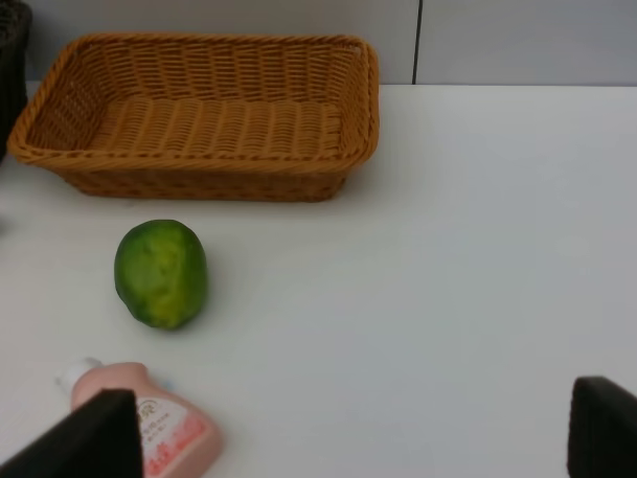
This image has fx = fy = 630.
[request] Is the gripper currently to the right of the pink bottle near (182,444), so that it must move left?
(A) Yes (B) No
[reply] A
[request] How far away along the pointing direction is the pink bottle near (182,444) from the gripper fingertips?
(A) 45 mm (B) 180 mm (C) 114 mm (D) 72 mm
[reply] B
